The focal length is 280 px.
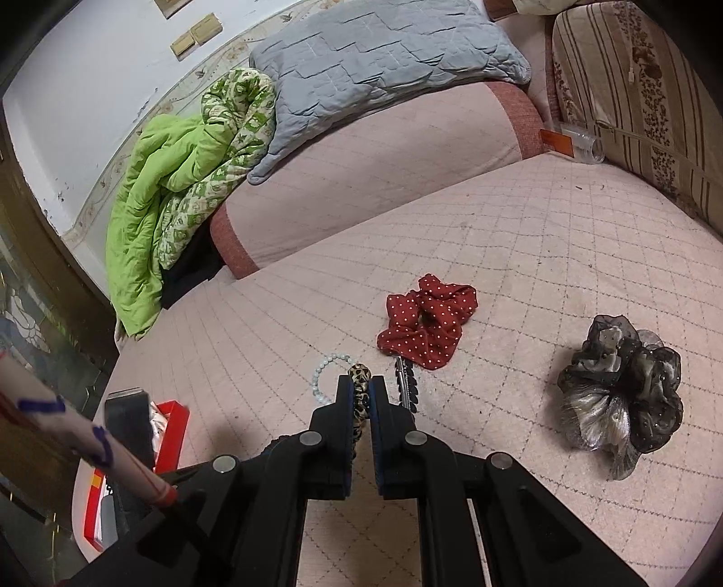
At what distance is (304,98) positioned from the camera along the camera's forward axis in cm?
40.6

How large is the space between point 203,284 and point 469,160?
679mm

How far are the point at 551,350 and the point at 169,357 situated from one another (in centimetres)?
61.8

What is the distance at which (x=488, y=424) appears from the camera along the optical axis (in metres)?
0.169

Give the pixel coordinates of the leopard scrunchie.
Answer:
(360,384)

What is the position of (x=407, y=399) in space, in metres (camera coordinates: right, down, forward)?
(0.041, 0.069, 0.211)

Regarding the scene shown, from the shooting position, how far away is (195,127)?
51.2cm

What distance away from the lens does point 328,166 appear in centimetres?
47.7

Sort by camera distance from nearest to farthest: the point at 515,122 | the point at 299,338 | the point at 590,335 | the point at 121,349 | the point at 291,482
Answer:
1. the point at 291,482
2. the point at 590,335
3. the point at 299,338
4. the point at 515,122
5. the point at 121,349

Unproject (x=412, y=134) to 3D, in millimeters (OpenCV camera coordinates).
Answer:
(104, -330, 432)

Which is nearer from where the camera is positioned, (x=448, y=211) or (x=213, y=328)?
(x=448, y=211)

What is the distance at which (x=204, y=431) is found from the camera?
285 millimetres

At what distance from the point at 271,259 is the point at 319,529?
0.527 m

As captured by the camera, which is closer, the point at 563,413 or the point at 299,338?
the point at 563,413

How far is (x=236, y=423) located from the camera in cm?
27.5

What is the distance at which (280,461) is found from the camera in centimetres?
6.4

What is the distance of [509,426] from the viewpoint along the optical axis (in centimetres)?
16.1

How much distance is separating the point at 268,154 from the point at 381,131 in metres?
0.226
